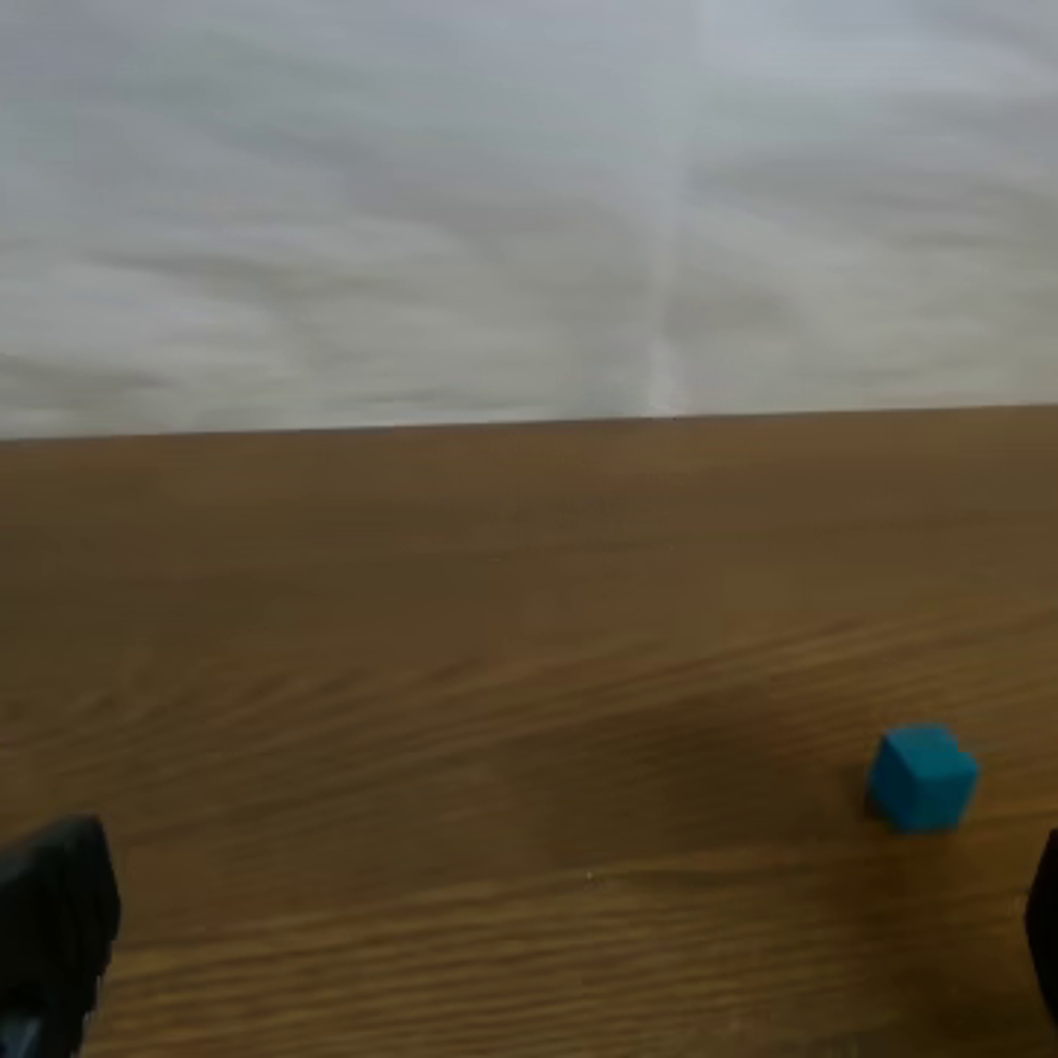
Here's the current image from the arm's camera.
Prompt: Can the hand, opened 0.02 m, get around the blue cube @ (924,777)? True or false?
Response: False

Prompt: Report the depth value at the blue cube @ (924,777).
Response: 337 mm or so.

